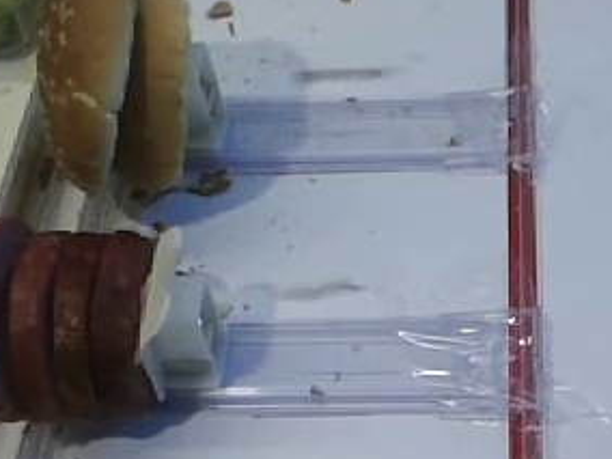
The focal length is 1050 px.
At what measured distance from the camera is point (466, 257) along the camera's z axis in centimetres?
39.0

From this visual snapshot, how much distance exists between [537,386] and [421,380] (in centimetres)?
4.0

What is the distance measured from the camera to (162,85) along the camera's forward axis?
364mm

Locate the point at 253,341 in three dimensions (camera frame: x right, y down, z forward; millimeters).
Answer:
(-19, 41, 382)

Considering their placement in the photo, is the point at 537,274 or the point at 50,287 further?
the point at 537,274

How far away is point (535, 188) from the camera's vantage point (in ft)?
1.326

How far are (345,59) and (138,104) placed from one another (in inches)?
4.93

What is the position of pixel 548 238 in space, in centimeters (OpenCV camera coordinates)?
(9.1, 0.3, 38.8)

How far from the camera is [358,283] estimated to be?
0.390 metres

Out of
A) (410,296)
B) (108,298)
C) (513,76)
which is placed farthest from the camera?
(513,76)

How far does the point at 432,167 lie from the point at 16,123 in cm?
17.8

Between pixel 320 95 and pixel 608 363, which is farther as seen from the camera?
pixel 320 95

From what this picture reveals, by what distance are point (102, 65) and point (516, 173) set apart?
16.1cm

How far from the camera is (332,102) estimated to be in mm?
448

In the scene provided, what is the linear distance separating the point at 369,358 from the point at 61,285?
107mm

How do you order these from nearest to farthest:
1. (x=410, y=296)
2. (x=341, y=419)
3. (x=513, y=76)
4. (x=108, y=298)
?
(x=108, y=298) < (x=341, y=419) < (x=410, y=296) < (x=513, y=76)

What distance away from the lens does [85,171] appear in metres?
0.375

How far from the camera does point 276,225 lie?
0.414m

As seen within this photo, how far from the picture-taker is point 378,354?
0.370 metres

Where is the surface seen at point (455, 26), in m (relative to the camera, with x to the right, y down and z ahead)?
(0.066, -0.089, 0.465)

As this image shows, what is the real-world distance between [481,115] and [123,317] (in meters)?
0.178

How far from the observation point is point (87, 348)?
0.330 m

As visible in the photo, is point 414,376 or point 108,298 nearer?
point 108,298
